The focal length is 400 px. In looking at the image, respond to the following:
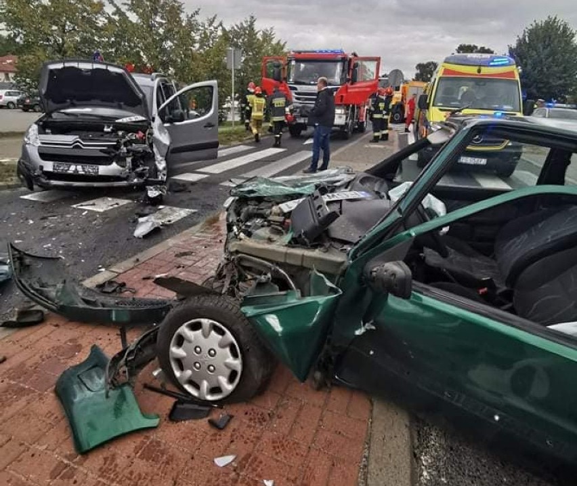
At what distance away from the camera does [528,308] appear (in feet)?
6.59

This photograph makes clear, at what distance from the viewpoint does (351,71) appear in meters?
14.8

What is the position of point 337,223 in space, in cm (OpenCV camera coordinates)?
(29, -12, 236)

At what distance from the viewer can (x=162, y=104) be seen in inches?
287

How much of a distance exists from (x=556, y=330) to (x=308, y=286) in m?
1.12

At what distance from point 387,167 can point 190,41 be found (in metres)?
13.8

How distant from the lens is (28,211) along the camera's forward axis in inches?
234

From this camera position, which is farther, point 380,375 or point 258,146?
point 258,146

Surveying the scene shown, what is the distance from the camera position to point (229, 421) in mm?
2287

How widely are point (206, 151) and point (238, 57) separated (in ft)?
25.6

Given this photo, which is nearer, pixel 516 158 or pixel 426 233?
pixel 426 233

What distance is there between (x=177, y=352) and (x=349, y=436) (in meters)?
1.09

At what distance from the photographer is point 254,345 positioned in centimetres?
222

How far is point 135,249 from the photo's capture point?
482cm

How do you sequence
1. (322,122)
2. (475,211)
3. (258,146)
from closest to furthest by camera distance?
(475,211)
(322,122)
(258,146)

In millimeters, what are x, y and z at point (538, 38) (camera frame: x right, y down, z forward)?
(20370, -16649, 32500)

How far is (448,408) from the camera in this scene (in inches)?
74.4

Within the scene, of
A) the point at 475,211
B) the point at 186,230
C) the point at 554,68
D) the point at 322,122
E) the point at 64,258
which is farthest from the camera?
the point at 554,68

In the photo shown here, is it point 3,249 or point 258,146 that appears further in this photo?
point 258,146

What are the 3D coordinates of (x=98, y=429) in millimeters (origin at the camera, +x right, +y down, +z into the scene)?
(-1009, 989, 2121)

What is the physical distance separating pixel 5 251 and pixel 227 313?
3.77 metres

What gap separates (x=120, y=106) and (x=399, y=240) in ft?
22.9

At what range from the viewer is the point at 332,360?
2.21m
